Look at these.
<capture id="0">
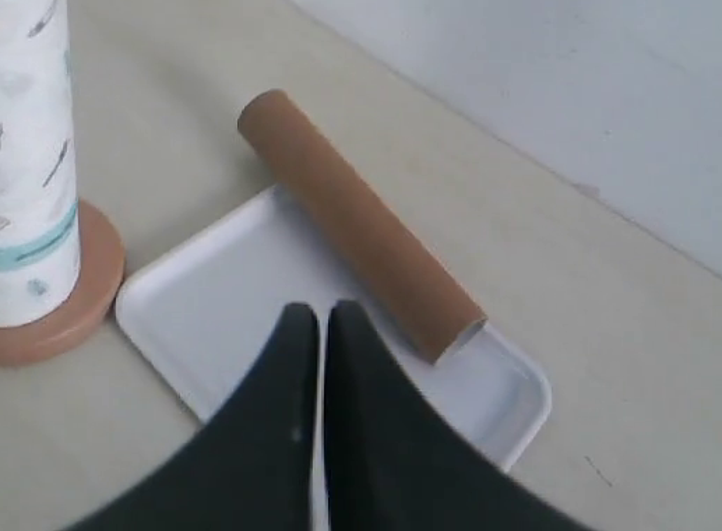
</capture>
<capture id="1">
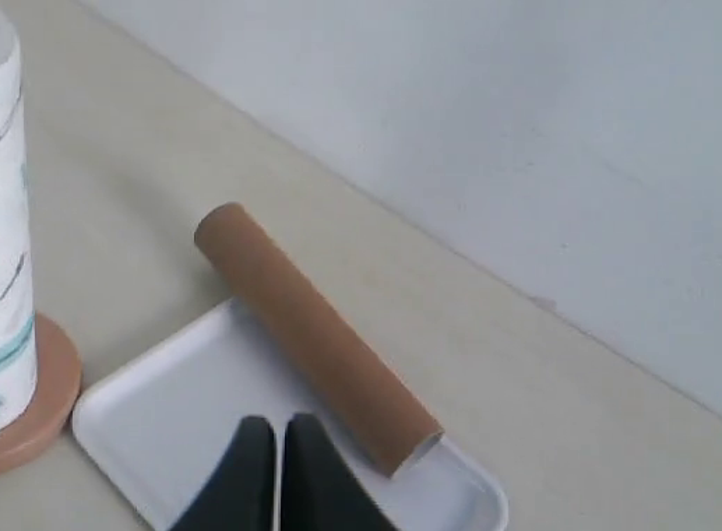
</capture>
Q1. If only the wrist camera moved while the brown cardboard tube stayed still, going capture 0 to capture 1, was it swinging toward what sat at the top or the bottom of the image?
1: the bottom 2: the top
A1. 2

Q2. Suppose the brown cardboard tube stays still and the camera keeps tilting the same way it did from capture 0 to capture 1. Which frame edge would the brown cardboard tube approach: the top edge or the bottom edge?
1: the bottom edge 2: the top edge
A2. 1

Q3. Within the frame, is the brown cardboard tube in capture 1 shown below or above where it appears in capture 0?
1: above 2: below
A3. 2

